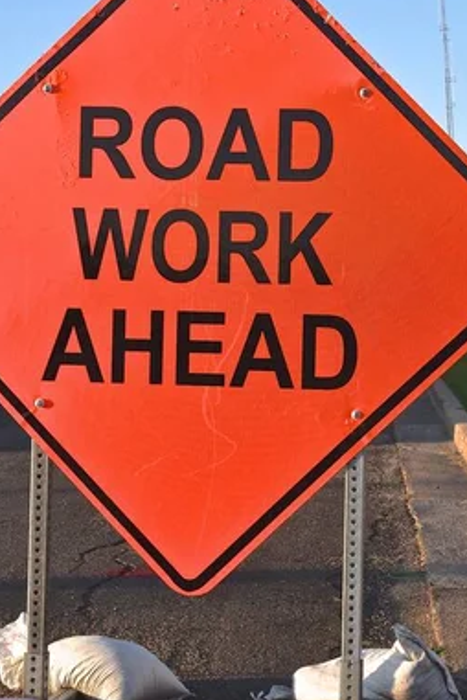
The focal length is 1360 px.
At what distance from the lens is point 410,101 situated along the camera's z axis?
4158 millimetres

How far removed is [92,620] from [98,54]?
311cm

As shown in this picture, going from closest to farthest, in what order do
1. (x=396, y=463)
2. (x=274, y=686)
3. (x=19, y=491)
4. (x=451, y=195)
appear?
(x=451, y=195)
(x=274, y=686)
(x=19, y=491)
(x=396, y=463)

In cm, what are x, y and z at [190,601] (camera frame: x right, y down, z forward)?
(-22, 126, 677)

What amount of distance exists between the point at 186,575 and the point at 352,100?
1549mm

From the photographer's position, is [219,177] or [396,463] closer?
[219,177]

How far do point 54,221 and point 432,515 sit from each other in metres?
5.61

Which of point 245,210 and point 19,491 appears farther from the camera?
point 19,491

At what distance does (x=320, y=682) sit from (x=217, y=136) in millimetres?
1937

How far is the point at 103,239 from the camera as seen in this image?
426cm

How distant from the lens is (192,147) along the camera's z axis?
13.9 feet

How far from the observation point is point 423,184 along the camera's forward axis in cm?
417

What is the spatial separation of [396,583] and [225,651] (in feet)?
5.74

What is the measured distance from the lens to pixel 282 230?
166 inches

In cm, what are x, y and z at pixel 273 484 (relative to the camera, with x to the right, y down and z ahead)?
(12, 41, 417)

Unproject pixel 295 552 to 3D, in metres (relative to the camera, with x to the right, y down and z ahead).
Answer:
(0.38, 1.24, 8.32)

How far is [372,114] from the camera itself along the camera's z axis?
13.7ft

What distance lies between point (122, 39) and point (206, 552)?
162 centimetres

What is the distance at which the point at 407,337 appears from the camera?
13.7 feet

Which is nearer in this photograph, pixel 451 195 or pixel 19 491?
pixel 451 195

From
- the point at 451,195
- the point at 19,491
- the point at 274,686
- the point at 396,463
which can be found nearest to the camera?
the point at 451,195

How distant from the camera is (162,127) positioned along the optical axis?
4.24 m

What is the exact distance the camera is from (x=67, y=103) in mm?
4269
